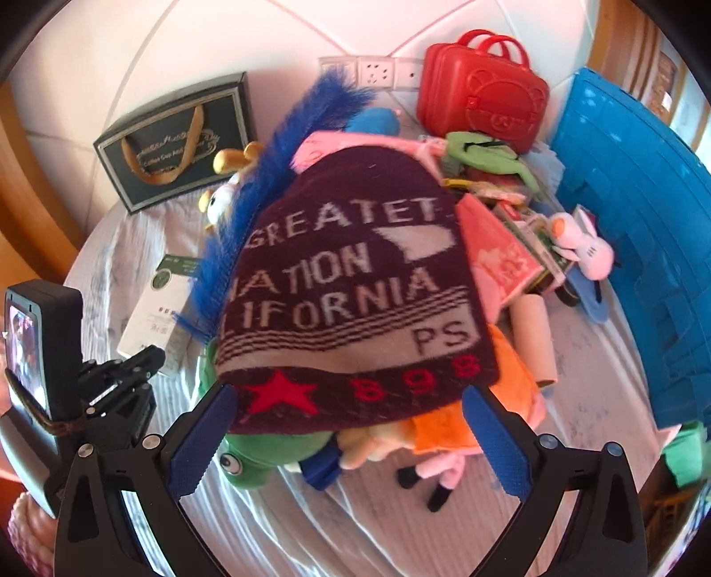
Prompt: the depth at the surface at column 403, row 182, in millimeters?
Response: about 142 millimeters

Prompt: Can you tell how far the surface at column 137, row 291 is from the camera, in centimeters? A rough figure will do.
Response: about 30 centimeters

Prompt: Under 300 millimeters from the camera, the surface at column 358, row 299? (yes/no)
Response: yes

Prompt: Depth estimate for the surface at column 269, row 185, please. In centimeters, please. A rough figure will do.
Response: about 22 centimeters

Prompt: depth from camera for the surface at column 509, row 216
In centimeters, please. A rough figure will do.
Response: about 30 centimeters

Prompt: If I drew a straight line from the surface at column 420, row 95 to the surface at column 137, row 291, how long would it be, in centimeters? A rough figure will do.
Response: about 63 centimeters

